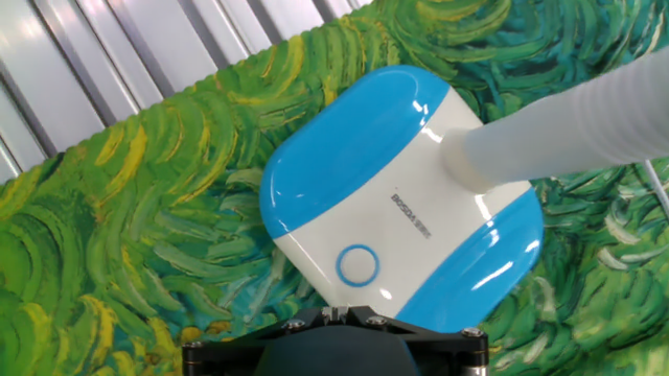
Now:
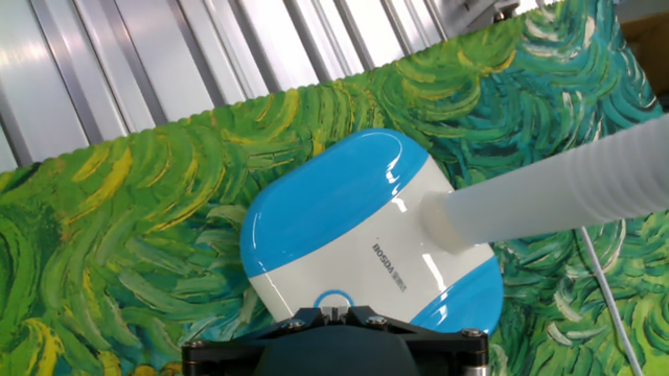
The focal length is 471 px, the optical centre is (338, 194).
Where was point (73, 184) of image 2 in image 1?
[97, 168]
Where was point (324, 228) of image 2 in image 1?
[340, 183]
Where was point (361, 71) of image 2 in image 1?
[369, 2]
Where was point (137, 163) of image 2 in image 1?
[152, 139]
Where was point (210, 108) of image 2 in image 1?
[213, 71]
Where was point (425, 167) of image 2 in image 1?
[446, 102]
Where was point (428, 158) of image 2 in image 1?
[449, 91]
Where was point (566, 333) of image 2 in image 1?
[620, 257]
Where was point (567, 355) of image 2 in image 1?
[621, 280]
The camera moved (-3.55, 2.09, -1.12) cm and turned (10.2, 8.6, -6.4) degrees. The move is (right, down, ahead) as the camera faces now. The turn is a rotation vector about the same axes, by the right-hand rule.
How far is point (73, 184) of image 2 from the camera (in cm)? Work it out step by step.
In image 1: (97, 168)
Lens distortion: small
Without the rotation = (97, 168) rotated by (-10.2, -8.6, 6.4) degrees = (-1, 220)
Shift in x = -1 - 73 = -74 px
Pixels from centre = -1 - 338 = -339 px
Depth = (focal length × move right - pixels from centre × move ahead) / shift = (471 × (-3.55) - (-339) × (-1.12)) / (-74) = (-1672.05 - 379.68) / (-74) = -2051.73 / (-74) = 27.7 cm
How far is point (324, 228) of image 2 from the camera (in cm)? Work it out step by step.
In image 1: (340, 183)
Lens distortion: small
Without the rotation = (340, 183) rotated by (-10.2, -8.6, 6.4) degrees = (265, 264)
Shift in x = 265 - 324 = -59 px
Pixels from centre = 265 - 338 = -73 px
Depth = (focal length × move right - pixels from centre × move ahead) / shift = (471 × (-3.55) - (-73) × (-1.12)) / (-59) = (-1672.05 - 81.76) / (-59) = -1753.81 / (-59) = 29.7 cm
